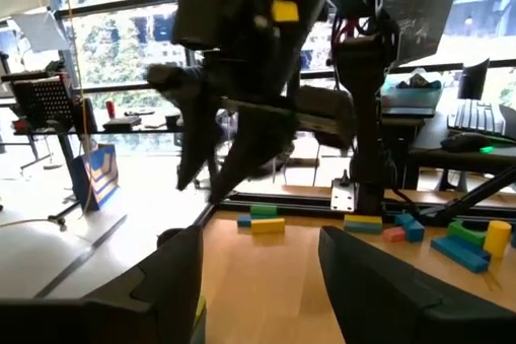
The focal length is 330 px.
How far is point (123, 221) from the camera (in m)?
2.687
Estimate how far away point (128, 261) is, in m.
2.174
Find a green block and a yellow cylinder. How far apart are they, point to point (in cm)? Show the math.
Green block: at (473, 236), depth ≈ 59.5 cm
Yellow cylinder: at (498, 234), depth ≈ 56.7 cm
Offset across the image ≈ 2.2 cm
Depth offset = 59.5 - 56.7 = 2.8 cm
Straight-line distance = √(offset across the image² + depth offset²) = √(2.2² + 2.8²) = 3.6 cm
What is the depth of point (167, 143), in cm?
366.9
